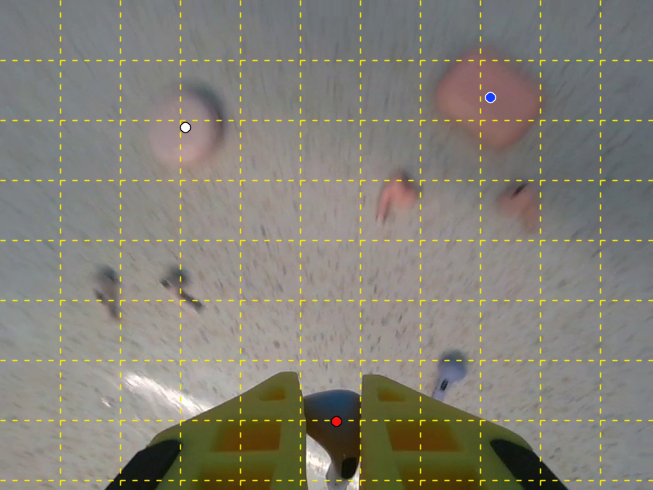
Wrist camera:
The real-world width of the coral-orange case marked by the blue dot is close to 58 mm.
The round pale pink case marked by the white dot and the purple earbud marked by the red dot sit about 223 mm from each other.
